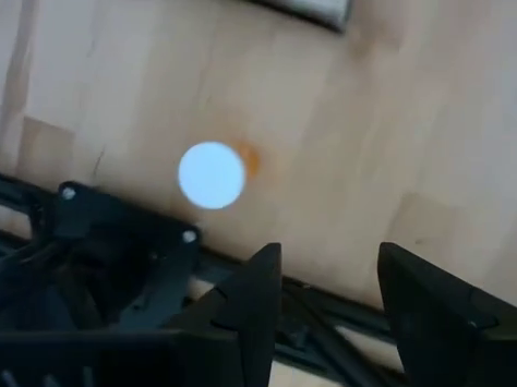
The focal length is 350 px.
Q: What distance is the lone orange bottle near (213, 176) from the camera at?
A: Approximately 23.3 centimetres.
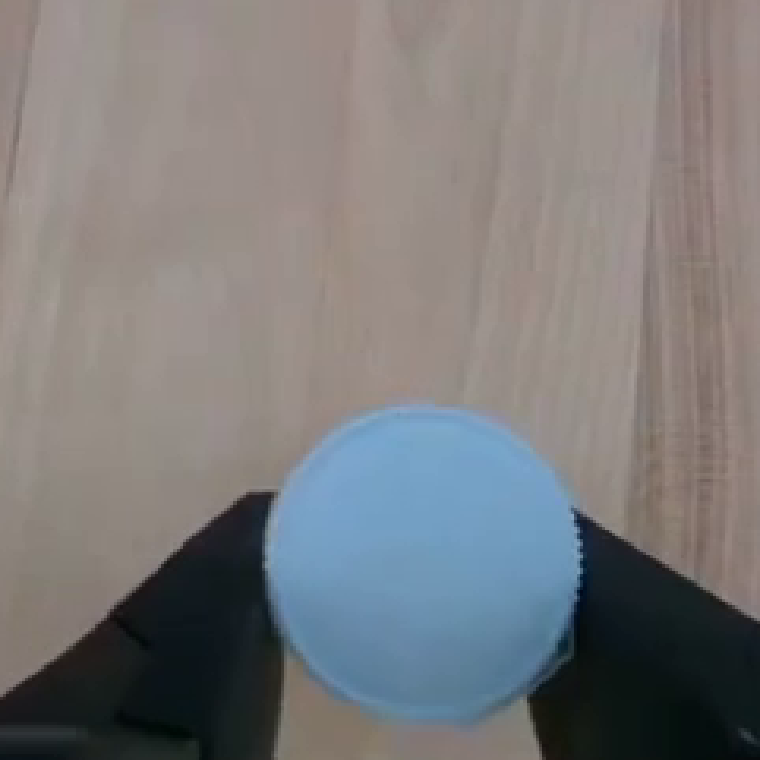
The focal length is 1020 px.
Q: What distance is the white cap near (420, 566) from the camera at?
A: Approximately 8.7 centimetres.
